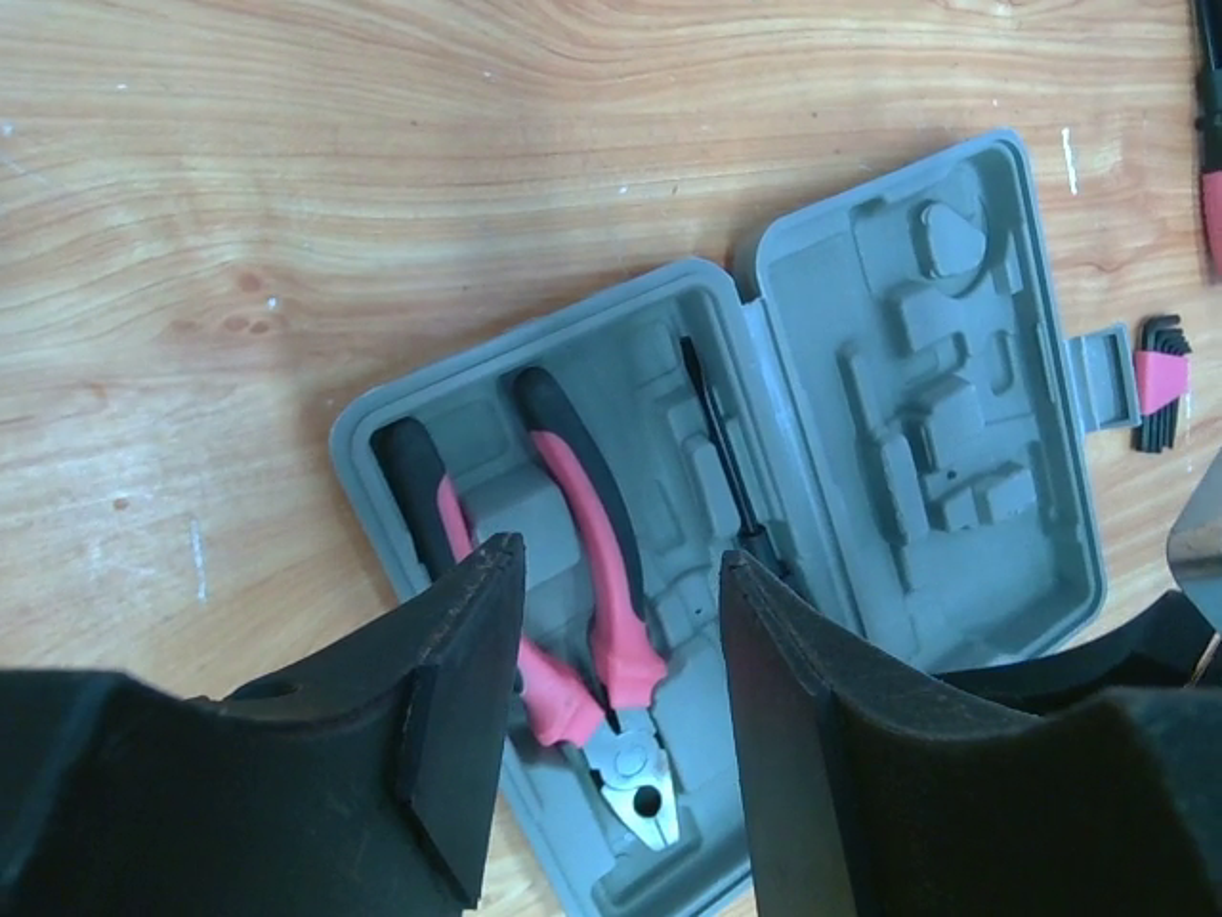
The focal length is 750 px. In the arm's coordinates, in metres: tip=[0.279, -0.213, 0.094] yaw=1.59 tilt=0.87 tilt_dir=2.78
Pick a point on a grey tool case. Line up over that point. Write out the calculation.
Grey tool case: pixel (909, 402)
Spot straight below the gripper: (530, 513)
Offset right in the picture ≈ 0.147 m
Offset up in the picture ≈ 0.034 m
Picture right, in the arm's axes = (cos(yaw), sin(yaw)) = (cos(1.59), sin(1.59)) = (-0.019, 1.000)
Picture up, in the arm's axes = (-sin(yaw), cos(yaw)) = (-1.000, -0.019)
Move = offset right × picture right + offset up × picture up = 0.147 × (-0.019, 1.000) + 0.034 × (-1.000, -0.019) = (-0.037, 0.146) m
New position = tip + move = (0.279, -0.213) + (-0.037, 0.146) = (0.242, -0.067) m
Distance to move = √((-0.037)² + 0.146²) = 0.151 m
Lined up before moving (within 0.02 m)? 0.151 ≥ 0.02, so no
